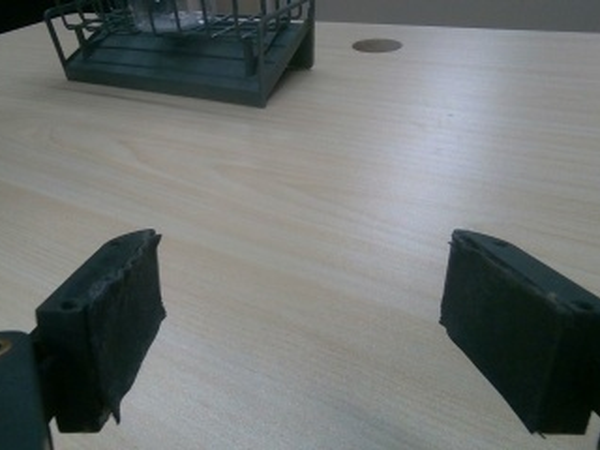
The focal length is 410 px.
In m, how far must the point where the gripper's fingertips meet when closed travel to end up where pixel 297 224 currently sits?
0.112

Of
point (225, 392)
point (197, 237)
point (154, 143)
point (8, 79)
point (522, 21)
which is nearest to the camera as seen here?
point (225, 392)

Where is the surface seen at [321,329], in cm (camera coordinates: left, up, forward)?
(-0.9, -4.3, 17.2)

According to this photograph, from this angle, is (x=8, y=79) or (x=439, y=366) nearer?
(x=439, y=366)

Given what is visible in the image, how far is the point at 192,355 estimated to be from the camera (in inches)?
6.37

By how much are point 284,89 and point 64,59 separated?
0.809ft

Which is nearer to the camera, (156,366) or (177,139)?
(156,366)

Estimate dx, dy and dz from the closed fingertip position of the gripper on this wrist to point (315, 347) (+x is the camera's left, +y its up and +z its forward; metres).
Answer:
(-0.007, -0.043, 0.052)

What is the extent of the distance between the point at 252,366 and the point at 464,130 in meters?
0.235

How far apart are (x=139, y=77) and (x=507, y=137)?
31.5 centimetres

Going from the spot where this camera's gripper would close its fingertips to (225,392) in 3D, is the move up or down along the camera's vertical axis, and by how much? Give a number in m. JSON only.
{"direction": "down", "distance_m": 0.056}

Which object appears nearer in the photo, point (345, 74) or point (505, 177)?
point (505, 177)

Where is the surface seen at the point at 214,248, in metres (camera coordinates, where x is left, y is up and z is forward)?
(0.045, -0.012, 0.211)

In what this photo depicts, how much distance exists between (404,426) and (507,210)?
0.141m

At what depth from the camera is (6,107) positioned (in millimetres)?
363

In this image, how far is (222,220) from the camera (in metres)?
0.228

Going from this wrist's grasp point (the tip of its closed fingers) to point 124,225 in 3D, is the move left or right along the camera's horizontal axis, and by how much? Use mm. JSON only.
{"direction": "left", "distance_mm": 99}

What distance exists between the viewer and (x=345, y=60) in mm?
426

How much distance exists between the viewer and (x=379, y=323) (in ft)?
0.571

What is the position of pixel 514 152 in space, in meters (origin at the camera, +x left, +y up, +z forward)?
(-0.139, 0.047, 0.278)

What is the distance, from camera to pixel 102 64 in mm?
397

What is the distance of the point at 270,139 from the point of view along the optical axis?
300mm

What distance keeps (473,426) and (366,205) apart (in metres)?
0.125

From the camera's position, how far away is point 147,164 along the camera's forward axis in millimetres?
278

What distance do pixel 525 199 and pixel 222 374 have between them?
0.191m

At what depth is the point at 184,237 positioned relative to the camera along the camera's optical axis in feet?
0.714

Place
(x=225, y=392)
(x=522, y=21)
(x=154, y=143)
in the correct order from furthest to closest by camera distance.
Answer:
(x=522, y=21) → (x=154, y=143) → (x=225, y=392)
